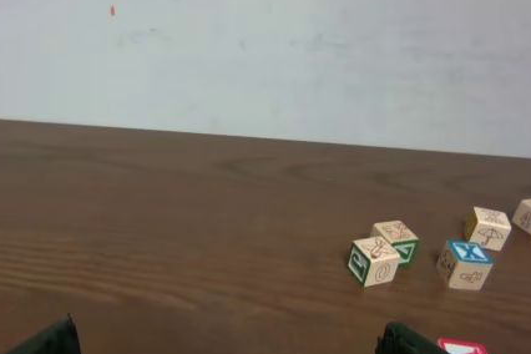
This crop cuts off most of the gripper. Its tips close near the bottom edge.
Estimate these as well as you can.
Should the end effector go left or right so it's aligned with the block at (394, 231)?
right
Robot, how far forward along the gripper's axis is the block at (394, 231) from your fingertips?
25.0 cm
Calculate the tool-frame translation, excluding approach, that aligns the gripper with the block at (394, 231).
15.1 cm right, 11.7 cm down
